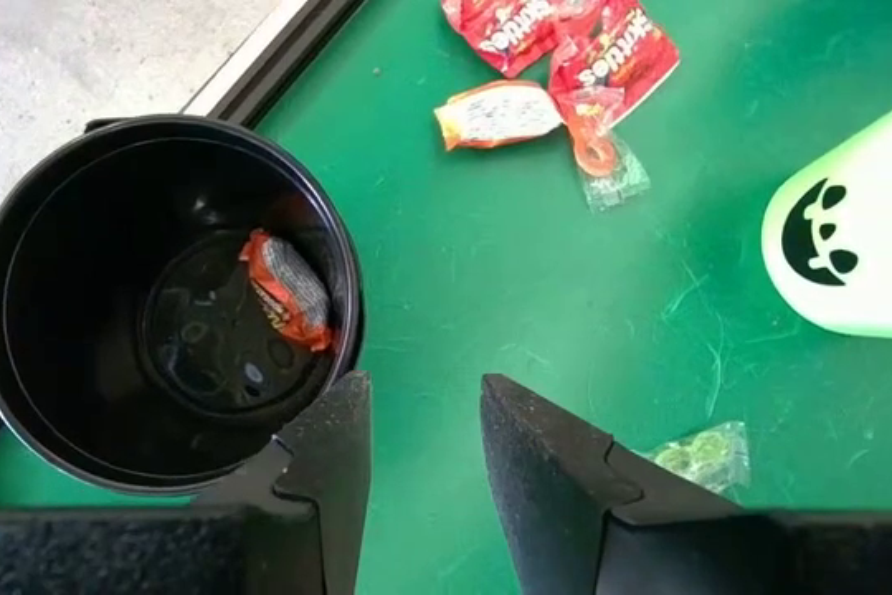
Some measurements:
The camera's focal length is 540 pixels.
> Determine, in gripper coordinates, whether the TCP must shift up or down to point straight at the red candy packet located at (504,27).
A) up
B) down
A)
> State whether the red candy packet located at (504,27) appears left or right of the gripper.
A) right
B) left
A)
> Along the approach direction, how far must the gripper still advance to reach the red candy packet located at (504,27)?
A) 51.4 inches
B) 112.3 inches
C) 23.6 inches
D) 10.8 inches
D)
